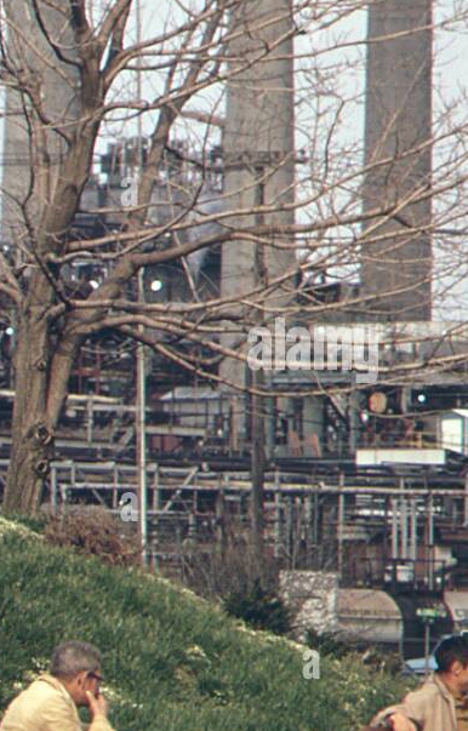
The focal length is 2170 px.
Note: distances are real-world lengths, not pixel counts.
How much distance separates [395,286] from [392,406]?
1779 inches

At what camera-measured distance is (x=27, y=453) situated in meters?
21.7

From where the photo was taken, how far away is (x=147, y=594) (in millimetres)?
17020

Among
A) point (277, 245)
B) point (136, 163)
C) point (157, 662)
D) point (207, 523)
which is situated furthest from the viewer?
point (207, 523)

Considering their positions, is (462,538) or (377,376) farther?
(462,538)

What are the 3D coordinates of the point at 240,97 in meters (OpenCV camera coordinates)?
(0.08, -3.04, 24.70)

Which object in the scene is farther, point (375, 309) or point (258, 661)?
point (375, 309)

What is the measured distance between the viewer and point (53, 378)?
2193cm

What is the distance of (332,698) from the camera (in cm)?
1542

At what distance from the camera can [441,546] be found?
233 ft

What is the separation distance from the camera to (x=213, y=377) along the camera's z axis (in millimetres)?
20428

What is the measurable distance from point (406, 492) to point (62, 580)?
49243 millimetres

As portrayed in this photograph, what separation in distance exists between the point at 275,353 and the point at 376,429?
5227 cm

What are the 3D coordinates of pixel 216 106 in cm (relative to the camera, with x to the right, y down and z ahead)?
(-18, -264, 2219)

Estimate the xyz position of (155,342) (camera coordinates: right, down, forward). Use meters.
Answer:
(-0.79, -0.23, 22.08)

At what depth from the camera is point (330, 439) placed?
76141 millimetres

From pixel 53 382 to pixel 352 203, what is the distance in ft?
11.9

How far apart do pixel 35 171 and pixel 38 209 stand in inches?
40.5

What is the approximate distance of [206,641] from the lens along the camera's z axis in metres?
16.2

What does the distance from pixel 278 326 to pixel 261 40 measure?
3389 millimetres

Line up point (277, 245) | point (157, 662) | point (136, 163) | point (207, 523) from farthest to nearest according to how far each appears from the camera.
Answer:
1. point (207, 523)
2. point (136, 163)
3. point (277, 245)
4. point (157, 662)

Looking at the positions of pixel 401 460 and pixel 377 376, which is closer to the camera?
pixel 377 376

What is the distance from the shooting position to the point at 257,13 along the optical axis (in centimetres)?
2213
